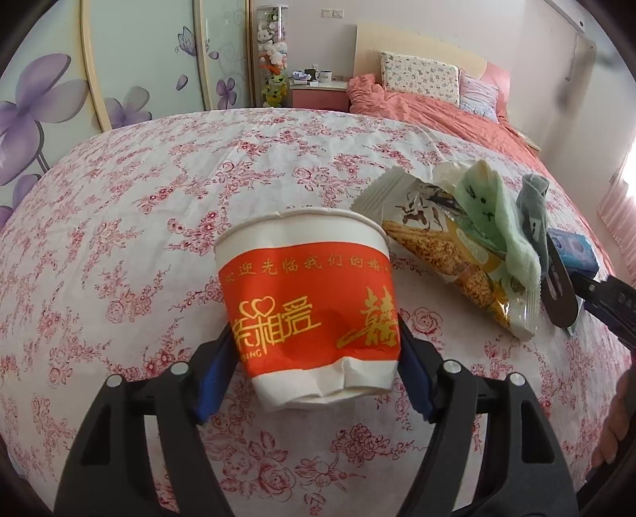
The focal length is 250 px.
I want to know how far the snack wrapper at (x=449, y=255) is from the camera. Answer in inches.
4.8 inches
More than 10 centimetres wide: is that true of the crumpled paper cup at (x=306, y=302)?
Nope
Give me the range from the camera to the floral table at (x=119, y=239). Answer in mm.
155 millimetres
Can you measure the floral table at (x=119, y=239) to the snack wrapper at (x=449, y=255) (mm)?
242 millimetres
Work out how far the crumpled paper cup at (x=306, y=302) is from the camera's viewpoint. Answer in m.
0.086 metres
